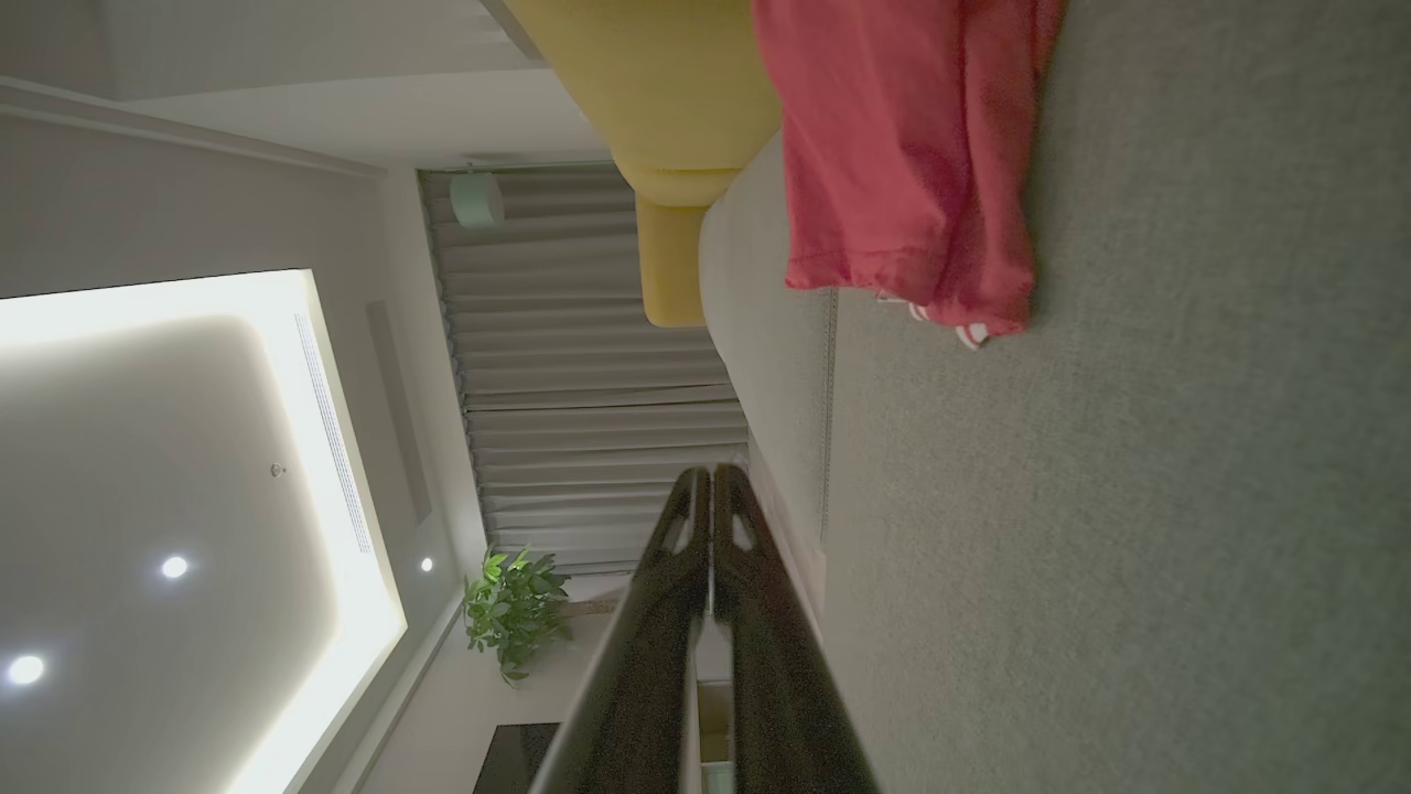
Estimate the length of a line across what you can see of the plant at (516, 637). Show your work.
Physical size: about 71.7 cm
Endpoints: (512, 561), (519, 679)
Apparent size = sqrt((519 - 512)^2 + (679 - 561)^2) = 118 px
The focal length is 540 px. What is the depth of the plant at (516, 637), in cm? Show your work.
Depth = focal length * physical size / apparent size = 540 * 71.7 / 118 = 328.1 cm
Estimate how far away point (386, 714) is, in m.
2.96
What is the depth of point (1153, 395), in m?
0.13
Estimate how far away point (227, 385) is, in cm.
210.0
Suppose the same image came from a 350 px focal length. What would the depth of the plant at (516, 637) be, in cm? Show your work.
Depth = focal length * physical size / apparent size = 350 * 71.7 / 118 = 212.7 cm
